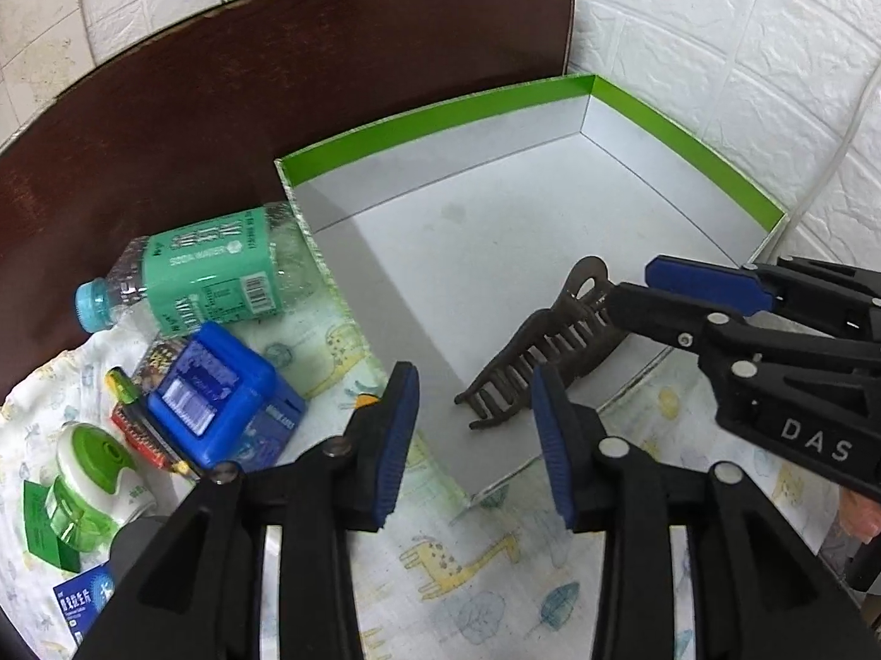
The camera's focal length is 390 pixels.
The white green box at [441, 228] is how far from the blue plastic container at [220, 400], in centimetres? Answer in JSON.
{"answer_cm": 17.5}

